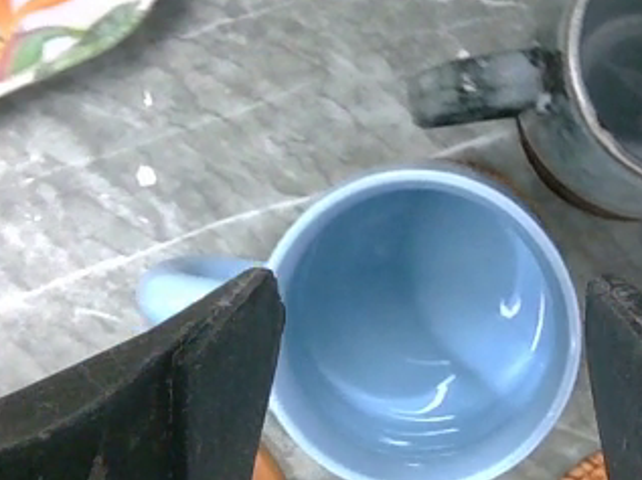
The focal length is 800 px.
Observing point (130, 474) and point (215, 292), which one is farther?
point (215, 292)

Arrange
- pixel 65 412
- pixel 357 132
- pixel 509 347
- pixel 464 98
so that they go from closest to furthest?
pixel 65 412 < pixel 464 98 < pixel 509 347 < pixel 357 132

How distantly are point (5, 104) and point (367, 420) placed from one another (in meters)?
0.185

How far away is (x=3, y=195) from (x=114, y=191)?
43mm

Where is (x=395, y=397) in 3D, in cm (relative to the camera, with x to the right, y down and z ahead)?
(2.8, 5.8, 29.7)

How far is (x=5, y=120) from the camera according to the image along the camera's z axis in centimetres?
33.0

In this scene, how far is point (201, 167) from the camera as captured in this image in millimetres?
320

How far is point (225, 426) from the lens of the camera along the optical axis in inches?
4.93

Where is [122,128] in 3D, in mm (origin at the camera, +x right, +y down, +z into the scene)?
(-75, -44, 324)

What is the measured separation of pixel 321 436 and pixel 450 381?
3.06 inches

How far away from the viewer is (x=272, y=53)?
314 mm

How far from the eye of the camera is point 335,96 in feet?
1.021

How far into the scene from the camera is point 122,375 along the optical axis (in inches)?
3.92

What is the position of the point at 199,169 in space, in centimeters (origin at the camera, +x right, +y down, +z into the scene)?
(-4.6, -2.8, 32.0)

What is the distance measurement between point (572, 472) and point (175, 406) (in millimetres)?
239

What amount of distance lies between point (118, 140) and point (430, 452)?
171mm

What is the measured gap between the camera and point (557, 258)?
8.35 inches

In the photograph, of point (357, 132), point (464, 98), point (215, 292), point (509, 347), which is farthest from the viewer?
point (357, 132)

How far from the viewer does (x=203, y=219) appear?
0.321m

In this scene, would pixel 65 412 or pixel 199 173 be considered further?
pixel 199 173

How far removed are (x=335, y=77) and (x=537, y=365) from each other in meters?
0.134

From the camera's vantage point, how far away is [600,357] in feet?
0.444
